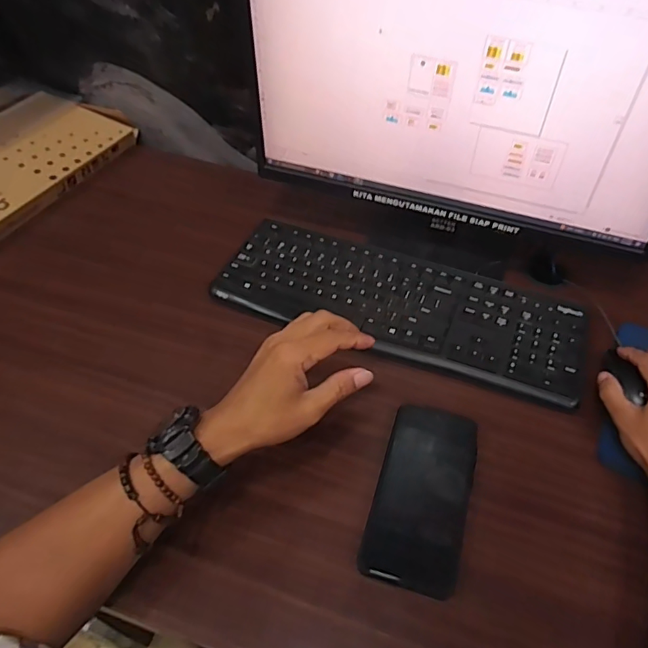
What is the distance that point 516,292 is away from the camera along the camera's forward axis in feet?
1.85

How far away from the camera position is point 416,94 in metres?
0.51

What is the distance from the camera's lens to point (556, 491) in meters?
0.43

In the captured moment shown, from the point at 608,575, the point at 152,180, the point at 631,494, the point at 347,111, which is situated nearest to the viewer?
the point at 608,575

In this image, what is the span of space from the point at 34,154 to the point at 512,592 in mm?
846

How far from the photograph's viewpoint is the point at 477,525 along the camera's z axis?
40.7cm

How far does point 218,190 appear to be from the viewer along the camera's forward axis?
76.6cm

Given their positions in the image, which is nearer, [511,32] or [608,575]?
[608,575]

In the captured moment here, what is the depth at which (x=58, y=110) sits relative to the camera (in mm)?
842

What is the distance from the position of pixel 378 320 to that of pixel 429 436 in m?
0.15

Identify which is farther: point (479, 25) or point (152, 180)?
point (152, 180)

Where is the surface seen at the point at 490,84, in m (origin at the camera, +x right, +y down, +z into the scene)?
(0.173, -0.245, 0.468)

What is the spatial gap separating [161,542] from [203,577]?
4.6 centimetres

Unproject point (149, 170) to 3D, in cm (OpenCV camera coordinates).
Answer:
(-26.9, -24.7, 80.3)

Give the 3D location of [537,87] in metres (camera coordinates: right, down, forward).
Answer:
(0.216, -0.237, 0.452)

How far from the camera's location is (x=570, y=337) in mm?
511

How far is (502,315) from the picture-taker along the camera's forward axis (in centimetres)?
53.8

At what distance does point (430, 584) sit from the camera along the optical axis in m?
0.38

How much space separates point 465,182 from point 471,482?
13.14 inches

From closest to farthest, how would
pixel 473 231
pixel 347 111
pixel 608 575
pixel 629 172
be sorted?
pixel 608 575 → pixel 629 172 → pixel 347 111 → pixel 473 231

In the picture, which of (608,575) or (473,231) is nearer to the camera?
(608,575)

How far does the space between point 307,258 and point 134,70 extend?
0.46 metres

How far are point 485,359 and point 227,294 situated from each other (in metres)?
0.31
